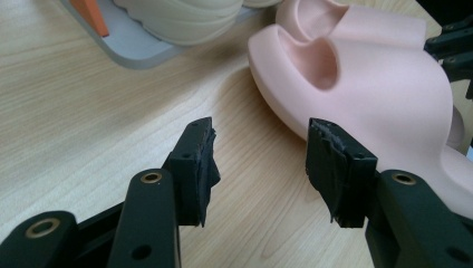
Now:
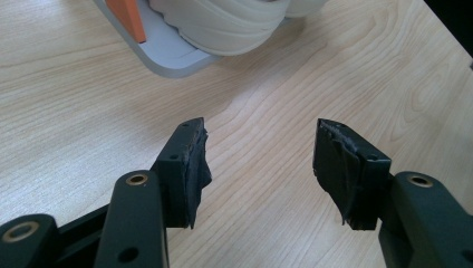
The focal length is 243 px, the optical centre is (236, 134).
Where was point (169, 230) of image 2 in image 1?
hidden
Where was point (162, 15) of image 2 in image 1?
[125, 10]
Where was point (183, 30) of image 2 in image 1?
[146, 23]
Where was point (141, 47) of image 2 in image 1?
[104, 41]
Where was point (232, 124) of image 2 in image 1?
[198, 110]
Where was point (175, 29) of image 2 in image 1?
[139, 23]
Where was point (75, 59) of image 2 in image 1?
[40, 55]
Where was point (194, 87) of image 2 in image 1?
[160, 77]
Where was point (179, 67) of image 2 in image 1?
[142, 58]
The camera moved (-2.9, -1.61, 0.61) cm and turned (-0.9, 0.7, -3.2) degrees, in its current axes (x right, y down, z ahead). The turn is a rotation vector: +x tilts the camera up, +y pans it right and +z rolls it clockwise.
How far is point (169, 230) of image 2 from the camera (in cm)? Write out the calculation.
Same point in image 1: hidden, so can't triangulate
Estimated depth ≈ 14.6 cm
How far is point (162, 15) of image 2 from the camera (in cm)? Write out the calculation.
Same point in image 1: (125, 10)
Lens distortion: small
Corrected for the turn = (125, 10) rotated by (0.9, -0.7, 3.2) degrees = (128, -2)
Disparity in x = 128 - 162 = -34 px
Pixels from centre = 128 - 236 = -108 px
Depth = (focal length * move right - pixels from centre * move ahead) / disparity = (243 * (-2.9) - (-108) * 0.61) / (-34) = (-704.7 - (-65.88)) / (-34) = -638.82 / (-34) = 18.8 cm
